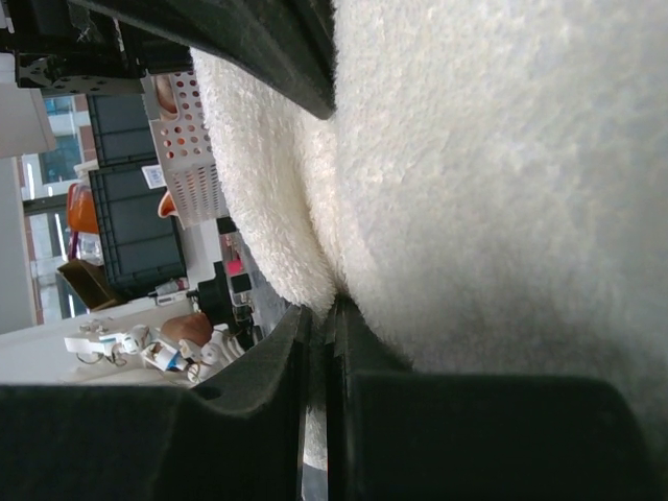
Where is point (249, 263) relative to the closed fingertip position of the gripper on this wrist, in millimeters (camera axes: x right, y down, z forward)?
(-128, 2, 566)

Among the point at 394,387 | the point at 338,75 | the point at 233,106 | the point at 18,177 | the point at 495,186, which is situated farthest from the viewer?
the point at 18,177

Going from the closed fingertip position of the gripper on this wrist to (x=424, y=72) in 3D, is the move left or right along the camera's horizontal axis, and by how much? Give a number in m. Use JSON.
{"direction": "right", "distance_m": 0.018}

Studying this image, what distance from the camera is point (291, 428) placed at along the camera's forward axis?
0.267 feet

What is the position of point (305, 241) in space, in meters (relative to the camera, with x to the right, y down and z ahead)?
(-0.009, -0.003, 0.139)

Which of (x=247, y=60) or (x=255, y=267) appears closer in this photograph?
(x=247, y=60)

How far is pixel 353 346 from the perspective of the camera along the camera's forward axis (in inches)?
3.86

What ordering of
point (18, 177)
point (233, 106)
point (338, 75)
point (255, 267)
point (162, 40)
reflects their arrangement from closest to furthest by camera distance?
point (338, 75)
point (233, 106)
point (162, 40)
point (255, 267)
point (18, 177)

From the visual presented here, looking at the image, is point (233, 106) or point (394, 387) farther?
point (233, 106)

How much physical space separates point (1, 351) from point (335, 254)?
293.2cm

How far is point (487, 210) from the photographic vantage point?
2.58 inches

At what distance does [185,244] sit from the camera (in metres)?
2.40

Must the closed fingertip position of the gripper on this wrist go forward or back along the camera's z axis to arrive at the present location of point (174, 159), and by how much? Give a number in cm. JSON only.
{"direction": "forward", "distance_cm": 40.3}

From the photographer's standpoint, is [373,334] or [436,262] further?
[373,334]

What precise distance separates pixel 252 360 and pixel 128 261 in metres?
2.46

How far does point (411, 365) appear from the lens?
93mm

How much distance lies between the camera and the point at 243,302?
837 millimetres

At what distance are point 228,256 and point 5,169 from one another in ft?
8.11

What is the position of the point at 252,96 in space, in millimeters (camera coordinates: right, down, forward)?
(-24, -46, 135)

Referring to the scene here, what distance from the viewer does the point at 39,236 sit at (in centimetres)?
266.1

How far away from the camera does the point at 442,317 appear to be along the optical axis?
0.267 ft

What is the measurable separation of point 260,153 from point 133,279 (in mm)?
2403

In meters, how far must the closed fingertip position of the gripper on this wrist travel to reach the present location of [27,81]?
0.29

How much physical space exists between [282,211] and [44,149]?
1.08 meters

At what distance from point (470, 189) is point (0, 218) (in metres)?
3.16

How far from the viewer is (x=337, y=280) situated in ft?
0.45

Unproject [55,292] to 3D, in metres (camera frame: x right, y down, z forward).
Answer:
(-1.599, 0.244, 2.632)
